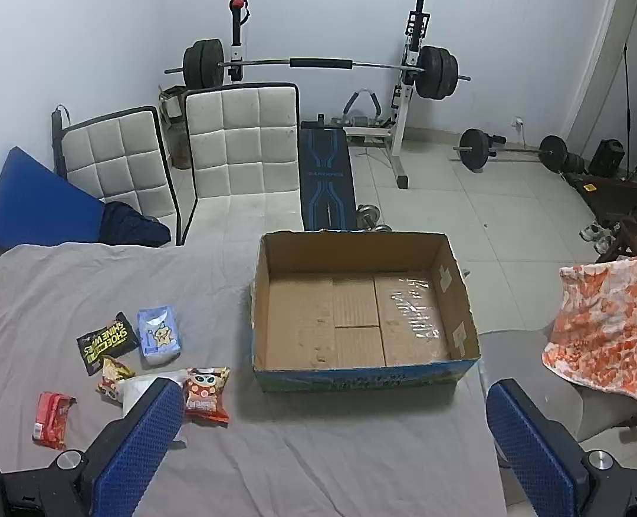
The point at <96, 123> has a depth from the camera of 98.9 centimetres.
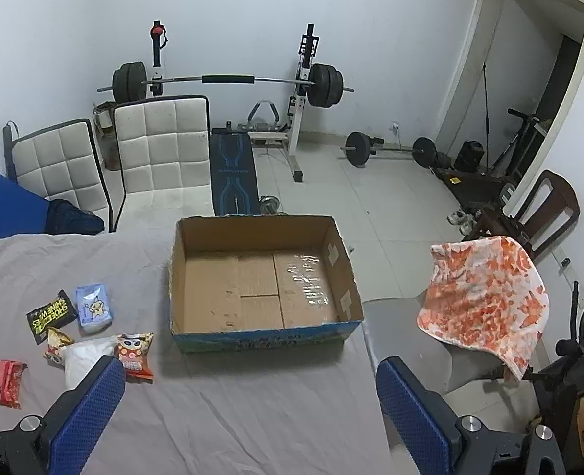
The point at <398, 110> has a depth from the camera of 247.5 centimetres.
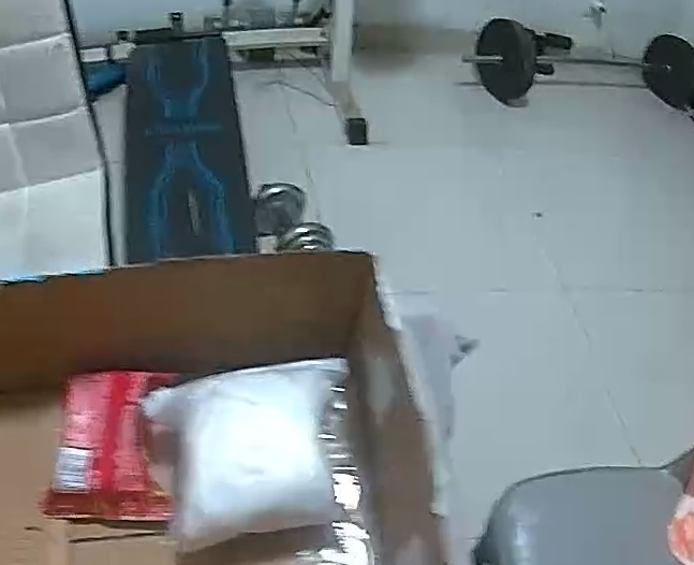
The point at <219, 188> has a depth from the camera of 148.7 centimetres.
